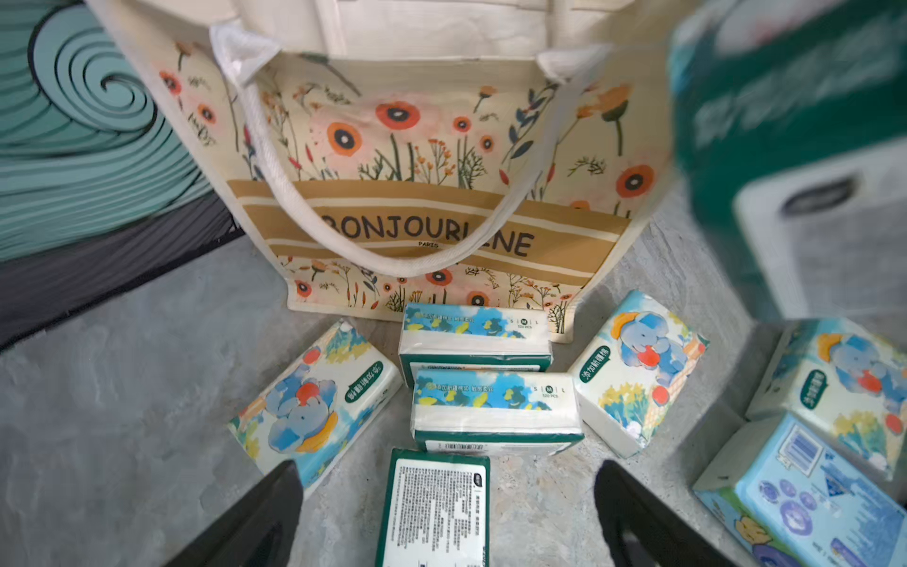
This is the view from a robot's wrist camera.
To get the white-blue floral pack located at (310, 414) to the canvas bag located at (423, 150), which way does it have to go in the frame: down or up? up
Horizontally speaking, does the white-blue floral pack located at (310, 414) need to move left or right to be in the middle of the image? right
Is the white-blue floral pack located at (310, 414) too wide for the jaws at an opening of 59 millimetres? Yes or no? yes
